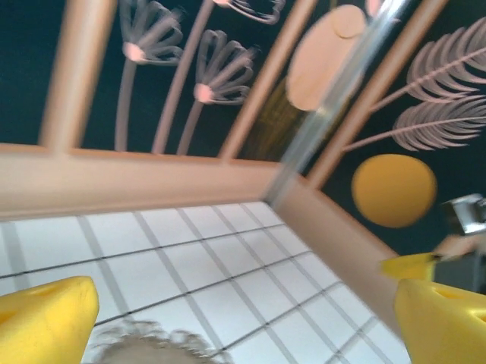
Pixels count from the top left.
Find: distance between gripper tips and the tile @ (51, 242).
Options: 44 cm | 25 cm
44 cm
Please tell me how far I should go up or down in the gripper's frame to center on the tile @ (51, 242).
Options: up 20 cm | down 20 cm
down 20 cm
